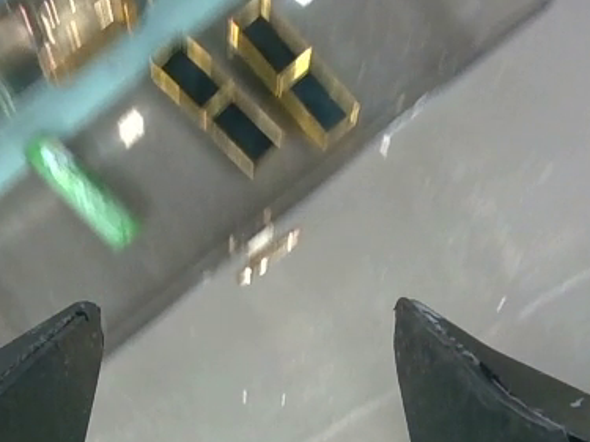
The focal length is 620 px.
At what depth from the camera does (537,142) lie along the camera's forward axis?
34.1cm

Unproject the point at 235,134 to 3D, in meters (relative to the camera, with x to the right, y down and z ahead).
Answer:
(-0.030, -0.042, 0.300)

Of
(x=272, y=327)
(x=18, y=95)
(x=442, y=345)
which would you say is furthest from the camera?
(x=272, y=327)

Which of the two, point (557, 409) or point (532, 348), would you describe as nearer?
point (557, 409)

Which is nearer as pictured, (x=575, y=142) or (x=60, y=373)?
(x=60, y=373)

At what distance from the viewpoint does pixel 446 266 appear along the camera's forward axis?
33.9 centimetres

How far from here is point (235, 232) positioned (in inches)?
12.92

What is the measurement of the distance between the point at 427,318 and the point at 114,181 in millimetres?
231

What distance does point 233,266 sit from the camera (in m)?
0.330

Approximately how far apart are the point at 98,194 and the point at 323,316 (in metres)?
0.135

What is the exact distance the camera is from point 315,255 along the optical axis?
33.4cm

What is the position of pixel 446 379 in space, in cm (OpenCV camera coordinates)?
(2.7, 2.8, 11.1)

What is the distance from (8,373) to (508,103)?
306 millimetres

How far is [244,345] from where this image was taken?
1.088 feet

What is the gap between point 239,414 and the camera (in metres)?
0.332

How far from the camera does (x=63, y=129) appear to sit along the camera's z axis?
1.031 feet

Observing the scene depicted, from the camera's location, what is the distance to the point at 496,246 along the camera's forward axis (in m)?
0.341

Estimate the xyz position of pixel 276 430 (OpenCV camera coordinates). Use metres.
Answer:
(-0.011, 0.115, 0.334)

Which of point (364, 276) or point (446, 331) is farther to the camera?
point (364, 276)

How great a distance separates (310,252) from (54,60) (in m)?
0.175

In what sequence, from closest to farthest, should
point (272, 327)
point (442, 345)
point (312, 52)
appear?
1. point (442, 345)
2. point (312, 52)
3. point (272, 327)

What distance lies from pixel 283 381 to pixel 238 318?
0.043 metres

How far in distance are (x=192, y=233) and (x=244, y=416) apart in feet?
0.341
